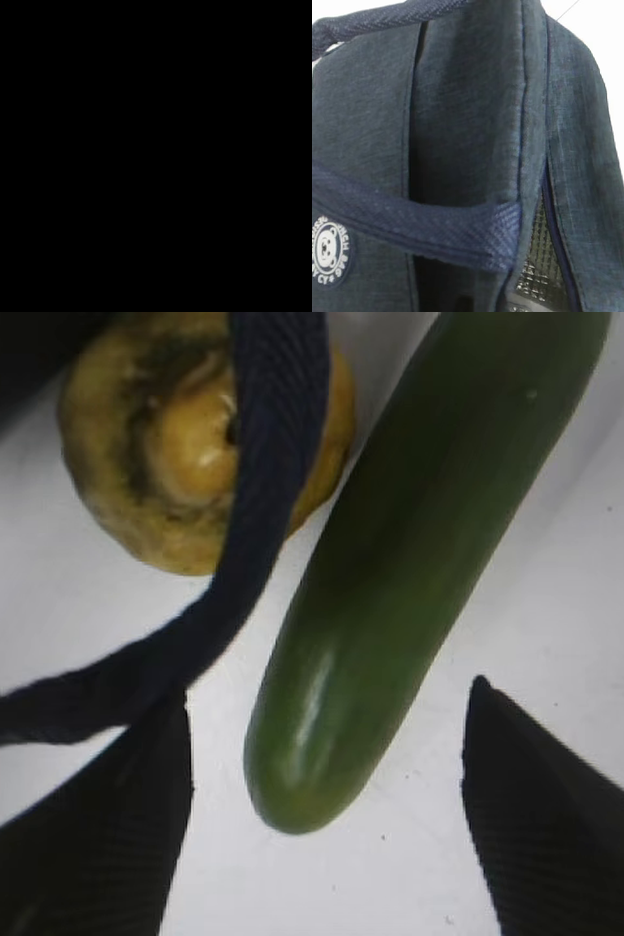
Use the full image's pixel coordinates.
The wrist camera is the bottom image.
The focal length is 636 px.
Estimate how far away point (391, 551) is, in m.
0.16
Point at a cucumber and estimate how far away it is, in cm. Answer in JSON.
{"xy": [420, 561], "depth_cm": 15.7}
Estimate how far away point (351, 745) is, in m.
0.17
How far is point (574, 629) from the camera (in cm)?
19.9
